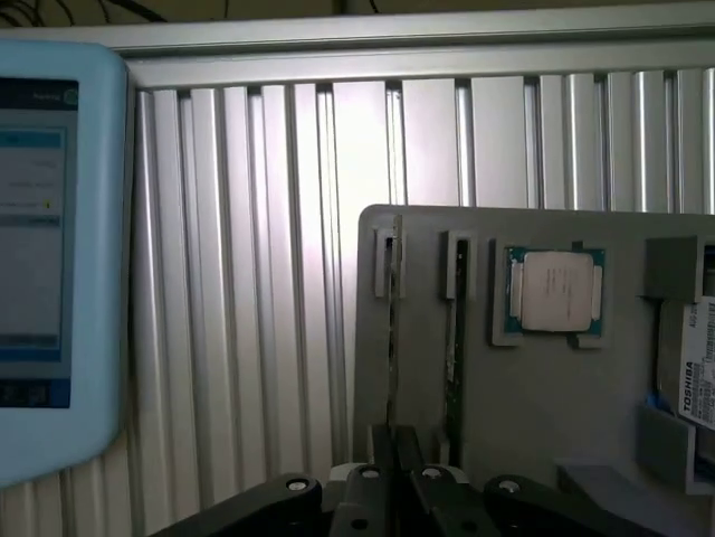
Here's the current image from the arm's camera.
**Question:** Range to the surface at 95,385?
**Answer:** The estimated depth of the surface at 95,385 from the camera is 0.216 metres.

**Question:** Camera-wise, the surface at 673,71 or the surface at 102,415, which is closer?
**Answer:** Checking the surface at 673,71 against the surface at 102,415, the one with less depth is the surface at 102,415.

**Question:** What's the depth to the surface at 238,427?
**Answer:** In camera coordinates, the surface at 238,427 has a depth of 0.254 metres.

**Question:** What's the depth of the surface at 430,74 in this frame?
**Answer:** Relative to the camera, the surface at 430,74 sits at a depth of 0.250 metres.

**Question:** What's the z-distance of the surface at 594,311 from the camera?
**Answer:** The distance from the camera to the surface at 594,311 comes out to 0.232 metres.

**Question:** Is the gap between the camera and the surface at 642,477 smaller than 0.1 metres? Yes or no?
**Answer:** No

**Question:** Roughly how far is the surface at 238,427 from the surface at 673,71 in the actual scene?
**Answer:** The 3D distance between the surface at 238,427 and the surface at 673,71 comes to 0.326 metres.

